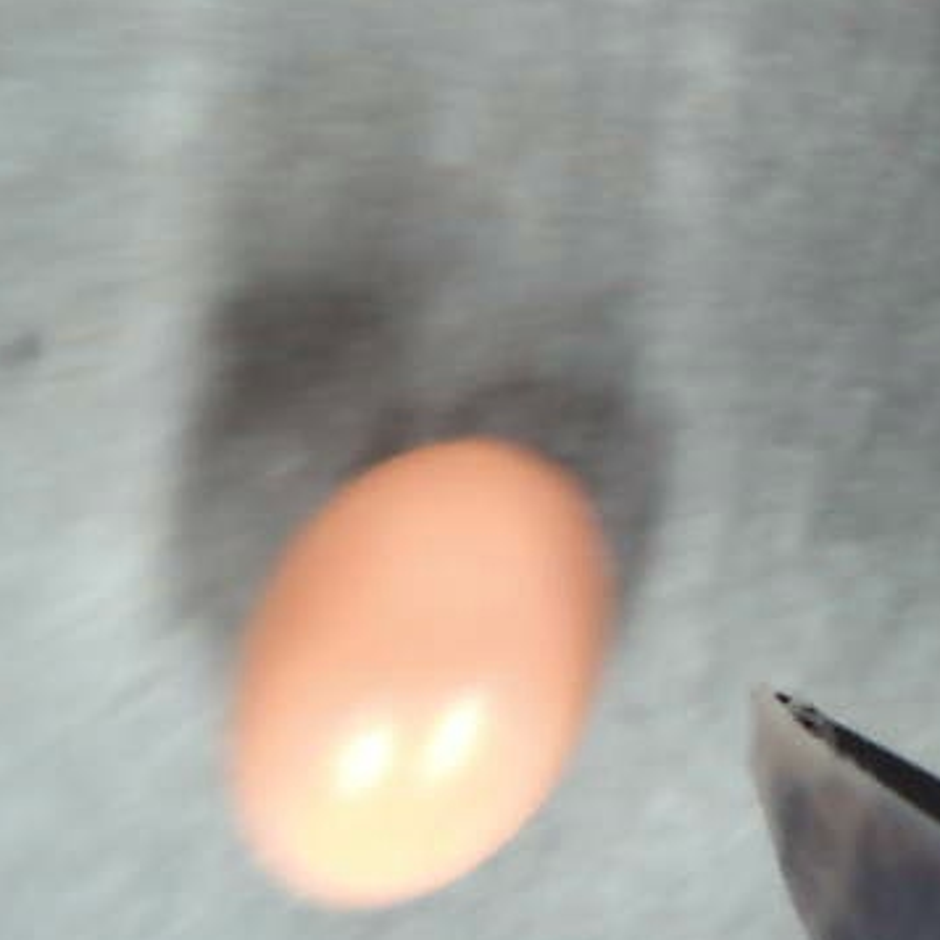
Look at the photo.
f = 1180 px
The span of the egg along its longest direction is 6.0cm.
